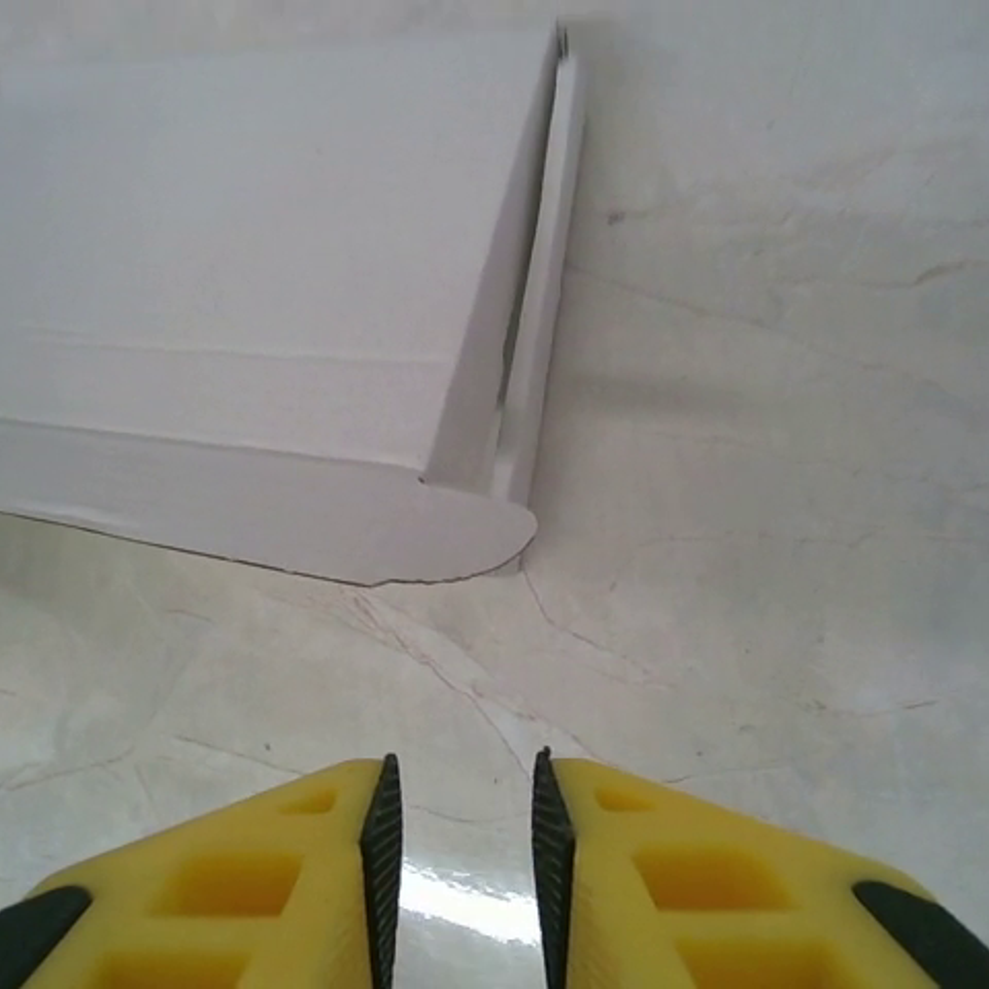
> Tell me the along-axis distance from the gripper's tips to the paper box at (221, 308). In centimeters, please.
13.9 cm
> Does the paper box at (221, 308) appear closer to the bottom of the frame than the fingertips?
no
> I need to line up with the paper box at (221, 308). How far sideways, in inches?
2.4 in left
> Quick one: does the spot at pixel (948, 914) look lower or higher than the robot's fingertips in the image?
lower
